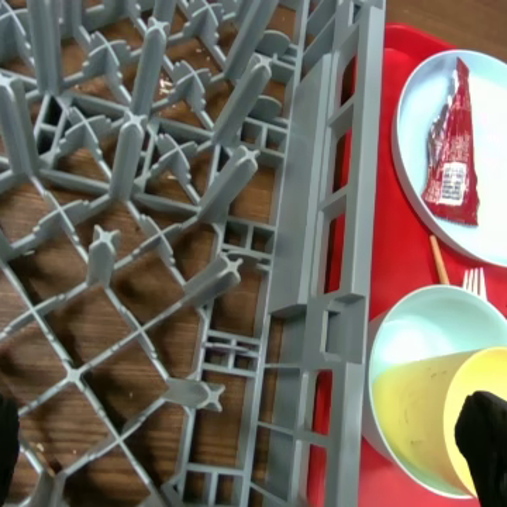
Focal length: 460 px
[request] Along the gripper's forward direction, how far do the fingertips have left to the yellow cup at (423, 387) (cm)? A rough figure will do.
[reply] Approximately 10 centimetres.
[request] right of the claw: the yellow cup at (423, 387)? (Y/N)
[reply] Y
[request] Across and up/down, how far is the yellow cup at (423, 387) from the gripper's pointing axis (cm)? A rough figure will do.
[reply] 9 centimetres right, then 8 centimetres down.
